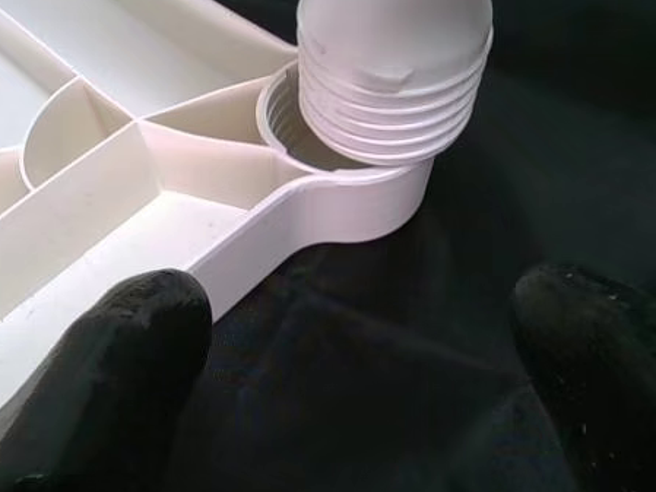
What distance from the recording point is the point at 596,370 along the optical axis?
0.247ft

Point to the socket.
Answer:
(344, 164)

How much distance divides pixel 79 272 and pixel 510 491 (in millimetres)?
141

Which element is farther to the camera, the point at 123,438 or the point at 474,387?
the point at 474,387

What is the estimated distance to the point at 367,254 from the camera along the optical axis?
199 millimetres

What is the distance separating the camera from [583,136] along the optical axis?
0.708 ft

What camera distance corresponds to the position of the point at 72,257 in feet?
0.610

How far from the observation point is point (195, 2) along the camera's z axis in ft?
0.753

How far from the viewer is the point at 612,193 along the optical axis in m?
0.204

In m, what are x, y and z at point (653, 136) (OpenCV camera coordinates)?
(0.115, -0.039, 0.215)

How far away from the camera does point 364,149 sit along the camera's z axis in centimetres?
16.4

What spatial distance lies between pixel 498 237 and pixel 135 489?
0.156 meters

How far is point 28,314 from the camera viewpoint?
6.92 inches

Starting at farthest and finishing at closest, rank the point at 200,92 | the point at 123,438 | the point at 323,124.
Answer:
the point at 200,92, the point at 323,124, the point at 123,438

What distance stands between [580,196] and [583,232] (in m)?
0.014

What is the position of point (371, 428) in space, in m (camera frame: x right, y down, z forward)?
(0.012, 0.052, 0.170)

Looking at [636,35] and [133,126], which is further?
[636,35]
